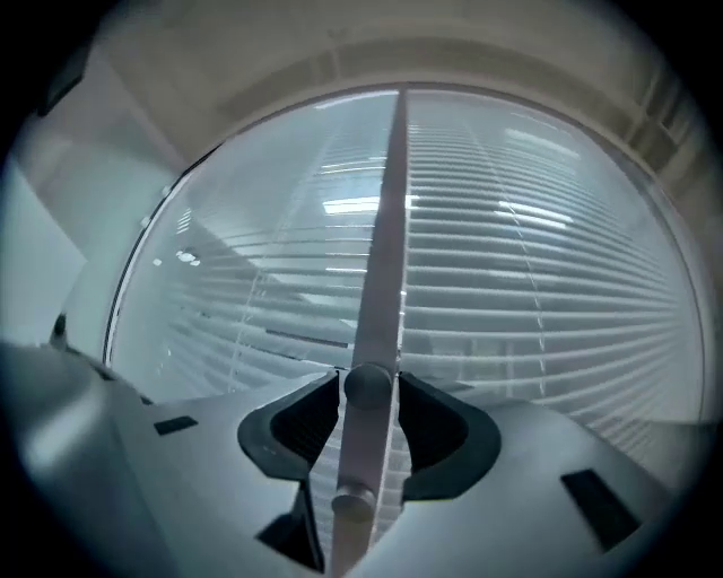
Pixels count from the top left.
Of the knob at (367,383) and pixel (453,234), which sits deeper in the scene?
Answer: Pixel (453,234).
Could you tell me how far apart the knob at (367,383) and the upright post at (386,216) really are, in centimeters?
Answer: 15.4 centimeters.
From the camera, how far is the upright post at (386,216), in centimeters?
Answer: 16.9 centimeters.
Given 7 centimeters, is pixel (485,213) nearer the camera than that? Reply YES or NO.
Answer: NO.
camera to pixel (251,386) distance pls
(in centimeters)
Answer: 15.2 centimeters.
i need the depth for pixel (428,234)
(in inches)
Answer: 6.7 inches.
